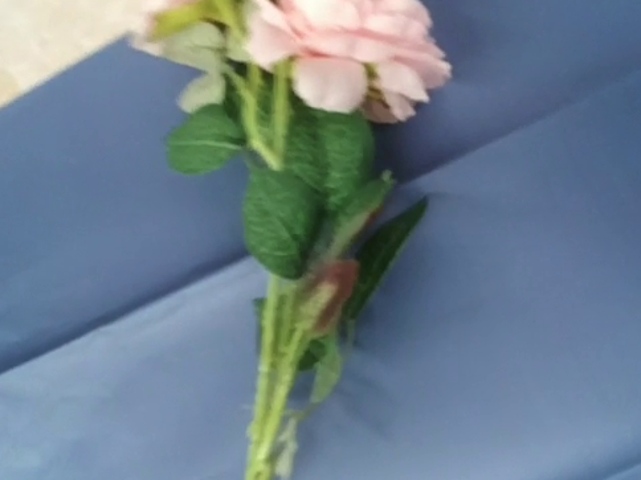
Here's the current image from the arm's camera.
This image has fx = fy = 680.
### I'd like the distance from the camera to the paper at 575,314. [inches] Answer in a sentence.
The paper at 575,314 appears at a camera distance of 8.9 inches.

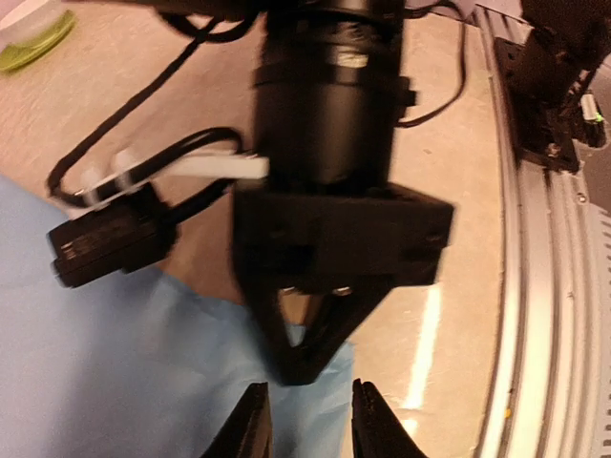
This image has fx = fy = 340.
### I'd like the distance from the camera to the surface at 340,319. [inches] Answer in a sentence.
The surface at 340,319 appears at a camera distance of 5.6 inches.

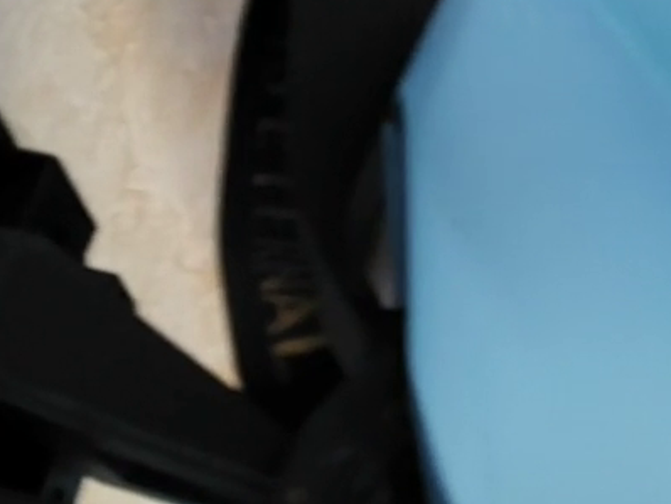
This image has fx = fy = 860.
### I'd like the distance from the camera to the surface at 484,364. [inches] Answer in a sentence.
The surface at 484,364 appears at a camera distance of 4.0 inches.

